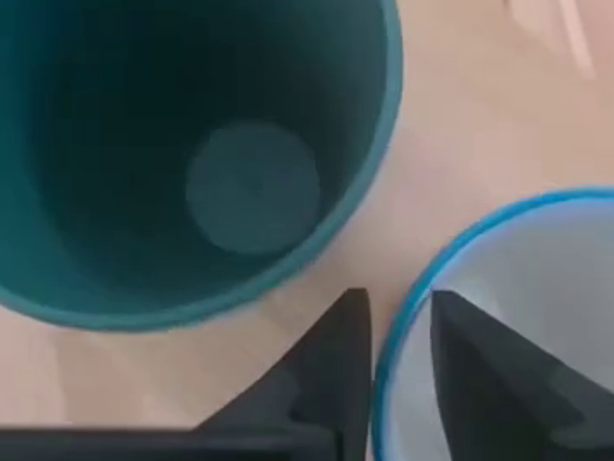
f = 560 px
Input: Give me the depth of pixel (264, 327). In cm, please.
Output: Maybe 20.3 cm.
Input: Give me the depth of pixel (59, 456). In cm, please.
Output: Maybe 3.5 cm.
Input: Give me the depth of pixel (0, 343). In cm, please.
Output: Maybe 35.1 cm.
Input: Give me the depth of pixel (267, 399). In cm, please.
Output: Maybe 6.5 cm.
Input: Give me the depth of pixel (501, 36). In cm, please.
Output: Maybe 21.2 cm.
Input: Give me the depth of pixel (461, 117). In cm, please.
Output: Maybe 20.9 cm.
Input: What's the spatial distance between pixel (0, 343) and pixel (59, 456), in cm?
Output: About 36.4 cm.
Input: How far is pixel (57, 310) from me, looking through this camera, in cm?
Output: It's 8.5 cm away.
